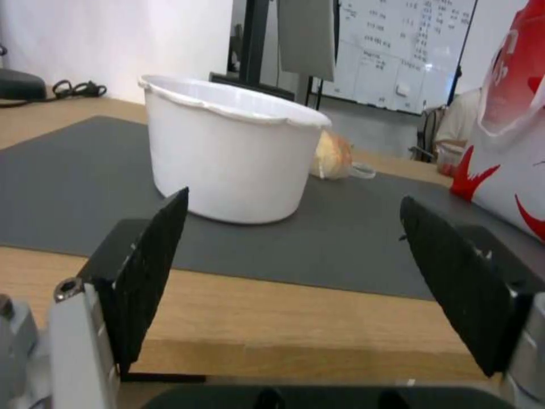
[INFO] the spot at (384, 107) depth value: 2893 mm
[INFO] Distance (the spot at (232, 222), the spot at (150, 117)): 118 mm
[INFO] the spot at (412, 358) depth: 215 mm
[INFO] camera proximity the spot at (232, 222) vs the spot at (495, 192): The spot at (232, 222)
[INFO] sensor-to-spot at (193, 322) distance: 191 mm
[INFO] the spot at (150, 117) depth from viewpoint: 285 mm
